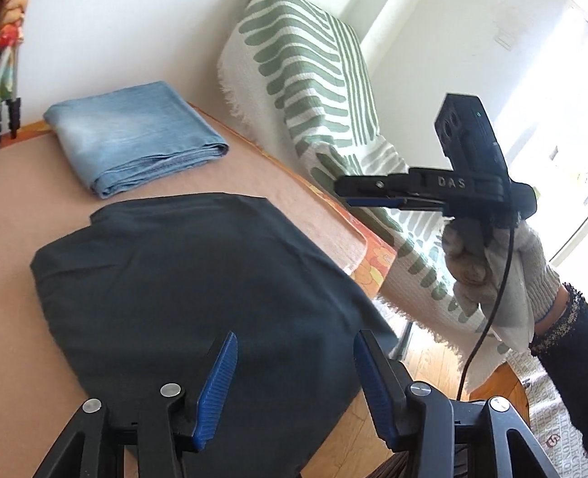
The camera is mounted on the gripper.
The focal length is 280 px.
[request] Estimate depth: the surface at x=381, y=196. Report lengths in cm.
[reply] 20.1 cm
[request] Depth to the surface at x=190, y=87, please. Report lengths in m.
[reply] 0.633 m
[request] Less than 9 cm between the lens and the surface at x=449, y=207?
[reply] No
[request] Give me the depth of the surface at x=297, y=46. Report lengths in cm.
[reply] 53.1 cm
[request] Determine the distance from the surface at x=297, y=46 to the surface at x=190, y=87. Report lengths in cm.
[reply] 30.1 cm
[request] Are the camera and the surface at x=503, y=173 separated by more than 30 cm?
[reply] No
